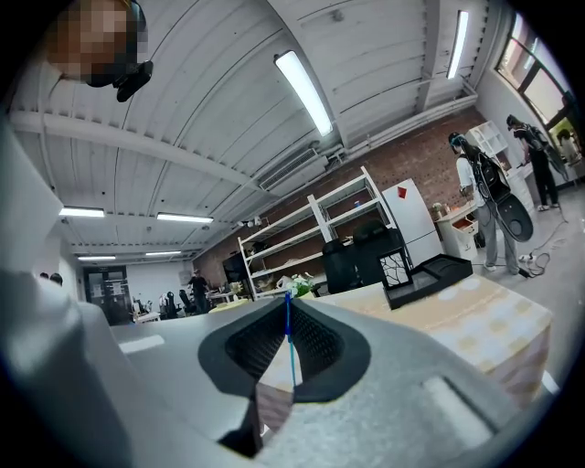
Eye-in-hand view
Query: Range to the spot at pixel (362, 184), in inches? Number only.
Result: 86.2
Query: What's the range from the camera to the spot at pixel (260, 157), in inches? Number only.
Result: 87.2
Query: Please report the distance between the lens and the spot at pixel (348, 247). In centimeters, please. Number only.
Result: 160.0
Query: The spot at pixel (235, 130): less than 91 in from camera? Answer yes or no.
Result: yes
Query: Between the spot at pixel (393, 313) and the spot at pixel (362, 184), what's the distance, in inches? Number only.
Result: 92.6
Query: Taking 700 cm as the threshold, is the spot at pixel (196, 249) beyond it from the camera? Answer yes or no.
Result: no
